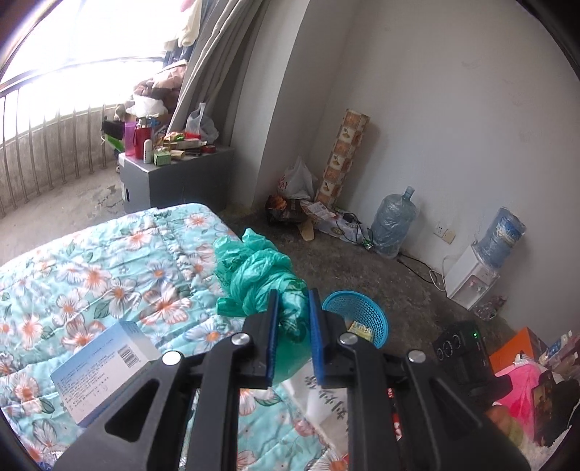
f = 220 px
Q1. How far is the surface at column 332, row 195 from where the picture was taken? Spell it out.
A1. One hundred fifty-four centimetres.

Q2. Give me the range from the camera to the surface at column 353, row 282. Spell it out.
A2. One hundred eighteen centimetres.

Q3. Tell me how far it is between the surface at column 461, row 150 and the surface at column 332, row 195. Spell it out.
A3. One hundred three centimetres.

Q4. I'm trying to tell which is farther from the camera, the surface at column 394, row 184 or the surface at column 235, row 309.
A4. The surface at column 394, row 184.

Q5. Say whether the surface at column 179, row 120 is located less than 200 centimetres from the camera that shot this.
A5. Yes.

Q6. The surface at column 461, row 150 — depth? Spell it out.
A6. One hundred ten centimetres.

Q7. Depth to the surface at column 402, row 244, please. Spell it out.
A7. One hundred sixty-one centimetres.

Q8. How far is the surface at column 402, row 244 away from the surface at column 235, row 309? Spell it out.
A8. One hundred seventy-four centimetres.

